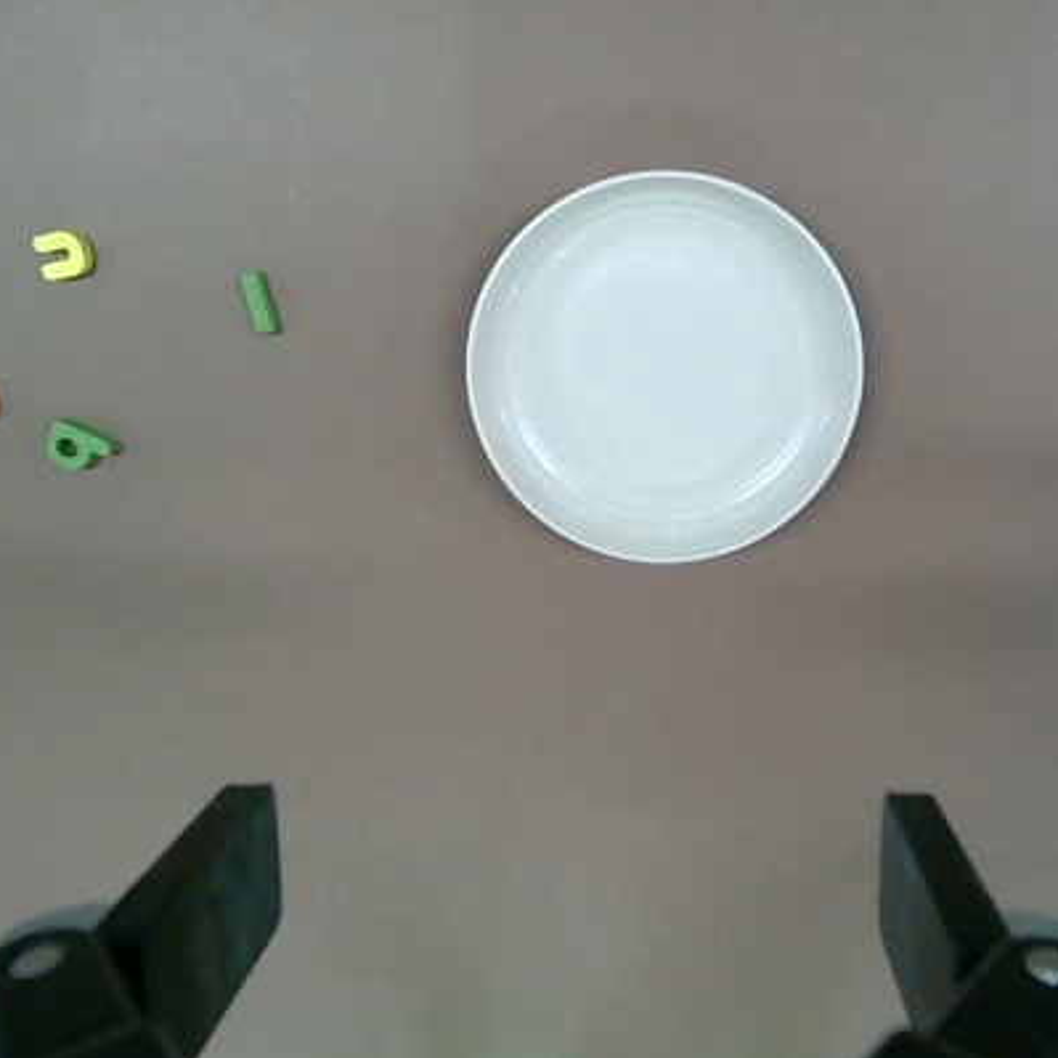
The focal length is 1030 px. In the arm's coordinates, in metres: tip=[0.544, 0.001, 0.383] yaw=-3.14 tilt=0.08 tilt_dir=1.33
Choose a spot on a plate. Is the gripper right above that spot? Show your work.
Plate: pixel (664, 338)
Going straight down, the gripper lands at: (642, 414)
Error right in the picture ≈ 0.011 m
Error up in the picture ≈ 0.040 m
Picture right, in the arm's axes = (cos(yaw), sin(yaw)) = (cos(-3.14), sin(-3.14)) = (-1.000, -0.002)
Picture up, in the arm's axes = (-sin(yaw), cos(yaw)) = (0.002, -1.000)
Move = error right × picture right + error up × picture up = 0.011 × (-1.000, -0.002) + 0.040 × (0.002, -1.000) = (-0.011, -0.040) m
Target = tip + move = (0.544, 0.001) + (-0.011, -0.040) = (0.533, -0.039) m
Length of the move = √((-0.011)² + (-0.040)²) = 0.041 m
Lined up (within 0.02 m)? 0.041 ≥ 0.02, so no
